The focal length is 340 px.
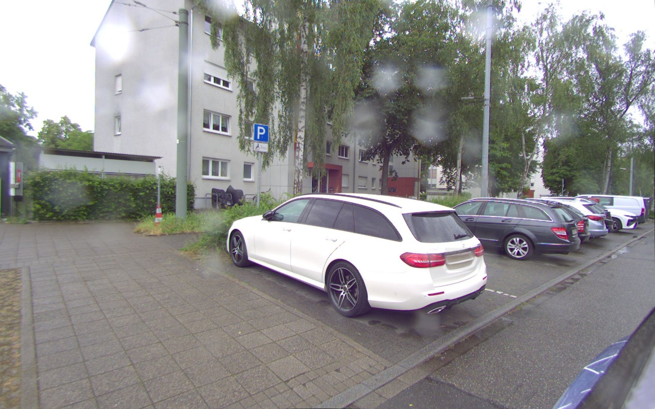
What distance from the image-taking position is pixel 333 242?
14.5 feet

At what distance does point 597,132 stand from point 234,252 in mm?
37610

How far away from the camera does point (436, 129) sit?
23468 mm

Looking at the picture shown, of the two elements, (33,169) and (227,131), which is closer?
(33,169)

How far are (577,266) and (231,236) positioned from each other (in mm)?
7616

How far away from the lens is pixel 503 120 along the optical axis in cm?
1901

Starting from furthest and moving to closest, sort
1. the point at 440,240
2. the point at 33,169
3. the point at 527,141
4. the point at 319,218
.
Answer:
the point at 527,141 > the point at 33,169 > the point at 319,218 > the point at 440,240

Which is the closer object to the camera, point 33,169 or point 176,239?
point 176,239

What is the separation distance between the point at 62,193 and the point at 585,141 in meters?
36.5

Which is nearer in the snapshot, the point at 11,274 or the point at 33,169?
the point at 11,274

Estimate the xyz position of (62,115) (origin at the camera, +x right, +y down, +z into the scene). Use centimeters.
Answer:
(-5200, -1636, 6768)

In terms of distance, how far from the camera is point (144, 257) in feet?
21.7

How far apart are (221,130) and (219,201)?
5922mm

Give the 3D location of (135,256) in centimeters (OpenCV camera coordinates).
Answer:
(-369, 105, 664)

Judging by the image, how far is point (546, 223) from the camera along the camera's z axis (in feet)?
26.2

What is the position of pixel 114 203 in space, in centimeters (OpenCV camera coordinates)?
(-737, 10, 1199)

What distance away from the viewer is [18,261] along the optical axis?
233 inches

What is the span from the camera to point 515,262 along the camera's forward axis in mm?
7688

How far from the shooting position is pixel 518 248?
835 cm

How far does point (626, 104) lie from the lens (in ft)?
91.7

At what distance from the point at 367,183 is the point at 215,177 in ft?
64.2

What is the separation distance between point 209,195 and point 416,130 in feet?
49.0

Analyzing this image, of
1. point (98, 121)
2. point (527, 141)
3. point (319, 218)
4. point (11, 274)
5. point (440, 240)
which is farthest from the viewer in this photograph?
point (527, 141)
